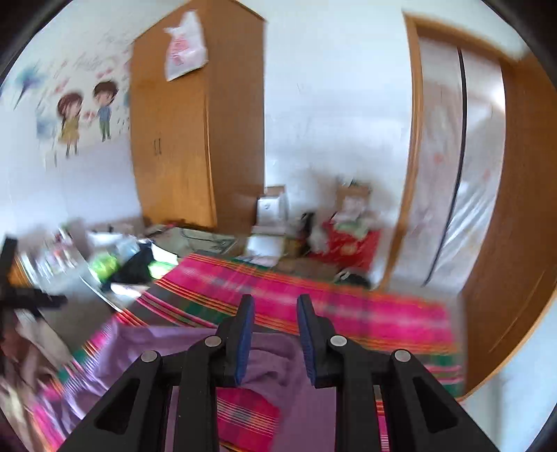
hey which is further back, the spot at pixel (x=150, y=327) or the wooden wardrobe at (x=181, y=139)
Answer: The wooden wardrobe at (x=181, y=139).
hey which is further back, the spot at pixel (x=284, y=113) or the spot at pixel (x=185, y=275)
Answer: The spot at pixel (x=284, y=113).
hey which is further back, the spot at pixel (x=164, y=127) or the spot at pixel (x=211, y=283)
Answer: The spot at pixel (x=164, y=127).
